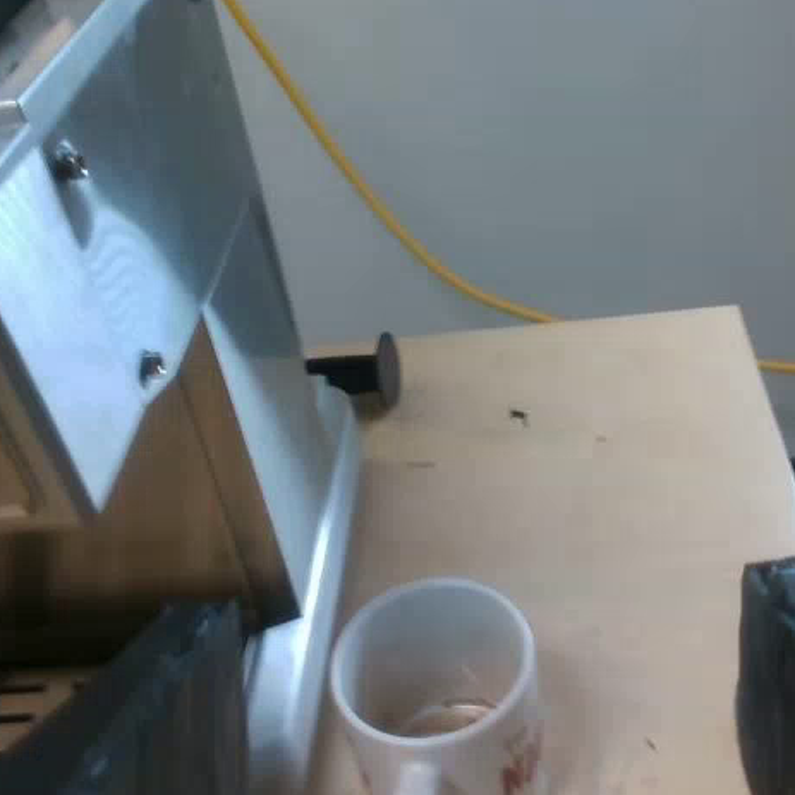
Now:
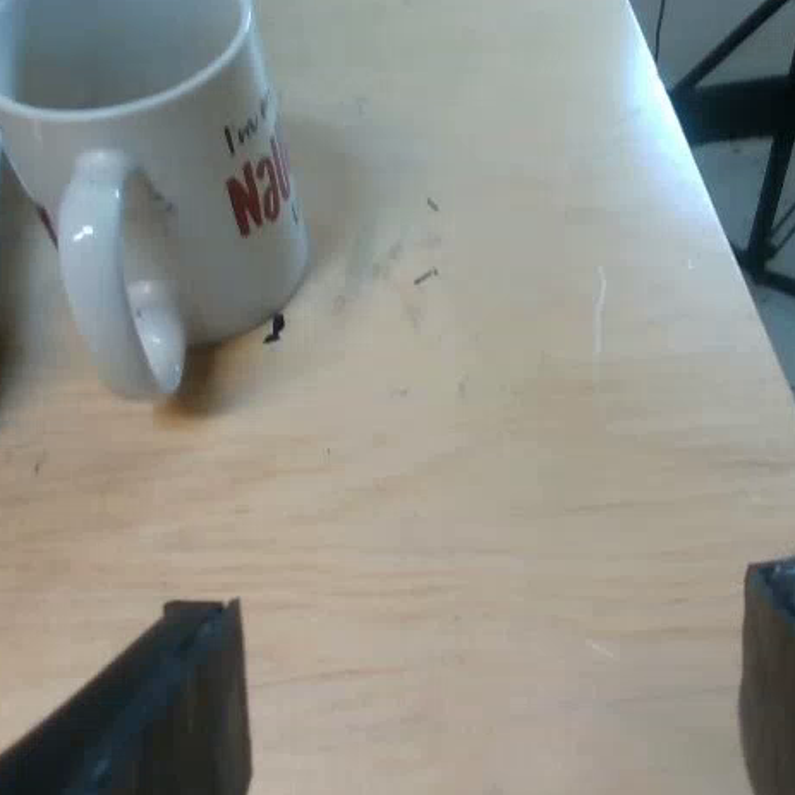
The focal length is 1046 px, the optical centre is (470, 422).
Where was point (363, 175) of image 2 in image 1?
[593, 706]
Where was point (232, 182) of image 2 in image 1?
[505, 769]
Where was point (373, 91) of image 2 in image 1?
[603, 621]
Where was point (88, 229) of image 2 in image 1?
out of view
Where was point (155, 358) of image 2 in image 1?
out of view
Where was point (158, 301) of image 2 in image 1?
out of view
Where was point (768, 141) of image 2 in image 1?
out of view
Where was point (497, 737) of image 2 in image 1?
out of view
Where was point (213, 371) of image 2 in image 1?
out of view
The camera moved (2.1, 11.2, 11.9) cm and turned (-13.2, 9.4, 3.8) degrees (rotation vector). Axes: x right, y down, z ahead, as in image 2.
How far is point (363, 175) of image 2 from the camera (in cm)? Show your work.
Match in image 1: (593, 706)
Lens distortion: small
Corrected for the turn = (593, 706) rotated by (13.2, -9.4, -3.8) degrees = (429, 454)
Shift in y = 454 - 175 = 279 px
Pixels from centre = 454 - 422 = 32 px
Depth = (focal length * move down - pixels from centre * move ahead) / shift = (1046 * 11.2 - 32 * 11.9) / 279 = (11715.2 - 380.8) / 279 = 11334.4 / 279 = 40.6 cm
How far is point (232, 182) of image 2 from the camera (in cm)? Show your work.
Match in image 1: (505, 769)
Lens distortion: small
Corrected for the turn = (505, 769) rotated by (13.2, -9.4, -3.8) degrees = (349, 520)
Shift in y = 520 - 182 = 338 px
Pixels from centre = 520 - 422 = 98 px
Depth = (focal length * move down - pixels from centre * move ahead) / shift = (1046 * 11.2 - 98 * 11.9) / 338 = (11715.2 - 1166.2) / 338 = 10549 / 338 = 31.2 cm
